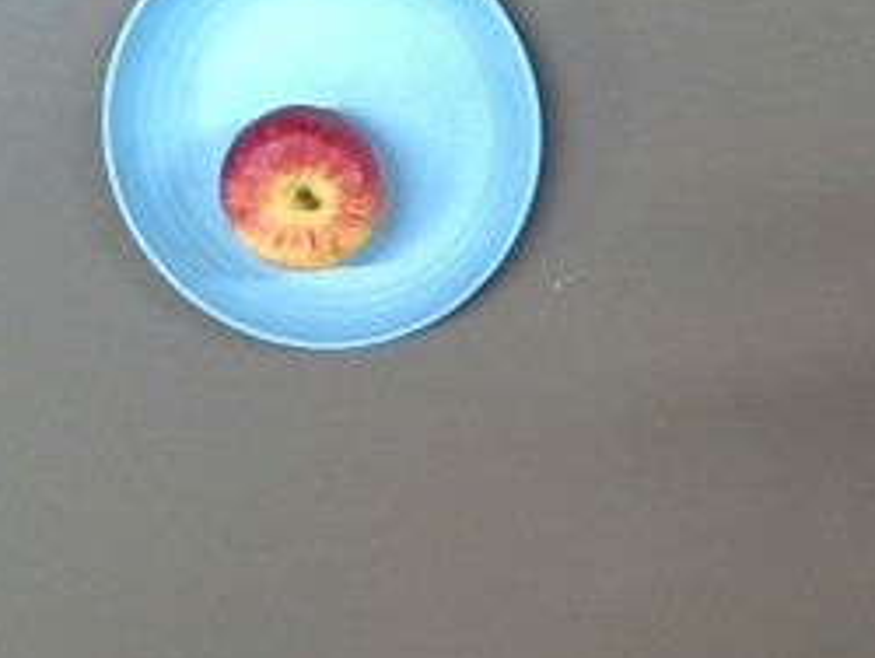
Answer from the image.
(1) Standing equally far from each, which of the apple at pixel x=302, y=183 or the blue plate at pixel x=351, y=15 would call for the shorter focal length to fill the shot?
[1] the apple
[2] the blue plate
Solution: [2]
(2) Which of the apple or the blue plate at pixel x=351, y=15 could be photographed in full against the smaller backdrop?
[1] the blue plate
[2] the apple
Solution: [2]
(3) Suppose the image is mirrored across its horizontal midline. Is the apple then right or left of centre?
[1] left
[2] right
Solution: [1]
